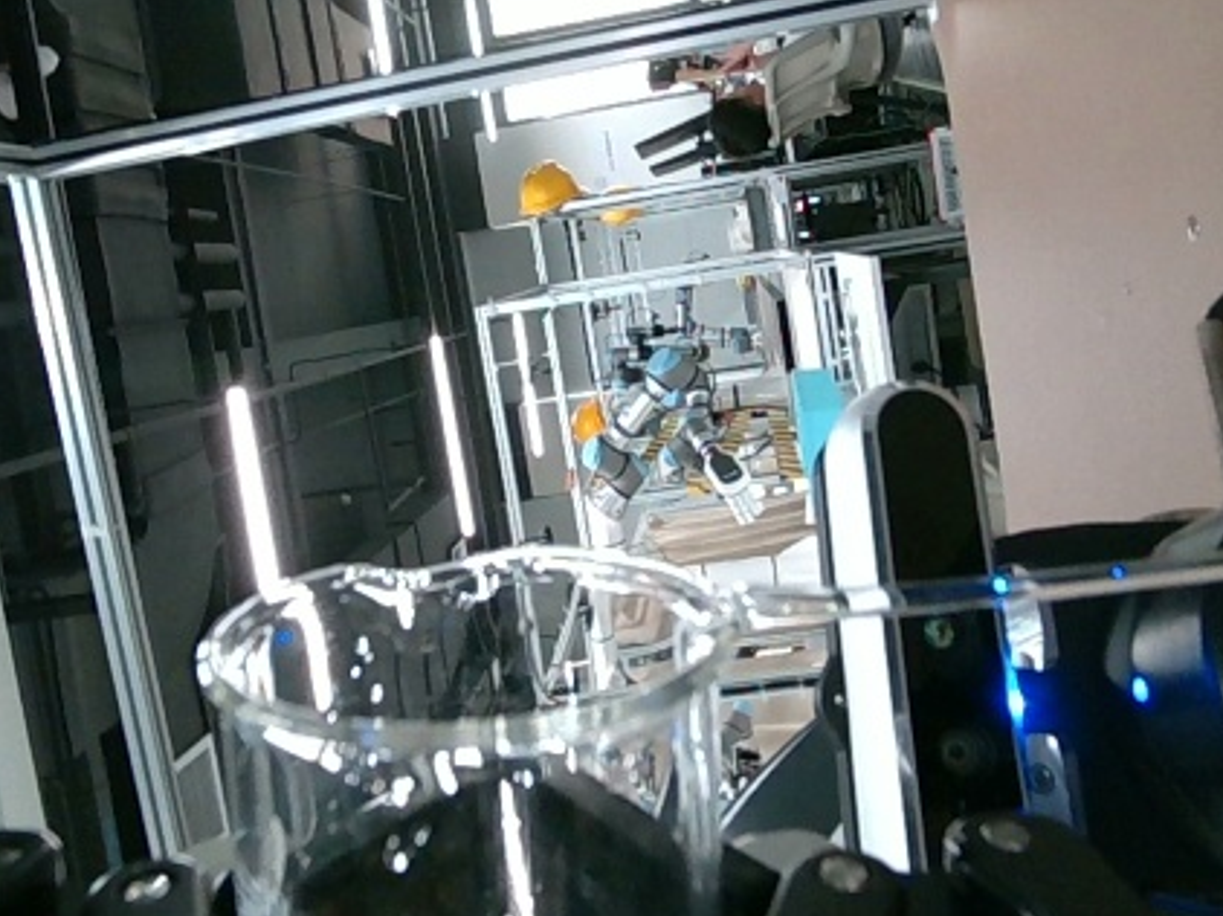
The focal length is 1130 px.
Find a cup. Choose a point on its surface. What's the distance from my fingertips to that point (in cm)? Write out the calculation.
Where the fingertips would meet: at (526, 761), depth ≈ 16.4 cm
Cup: at (473, 766), depth ≈ 9.0 cm
Ahead = object depth − fingertip depth = 9.0 − 16.4 = -7.4 cm
Right of the fingertips ≈ 0.1 cm
Down from the fingertips ≈ -2.7 cm
Straight-line distance = √(ahead² + right² + down²) = √((-7.4)² + 0.1² + (-2.7)²) = 7.9 cm
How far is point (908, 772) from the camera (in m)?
0.198
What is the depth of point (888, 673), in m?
0.203
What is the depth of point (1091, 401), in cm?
97.3
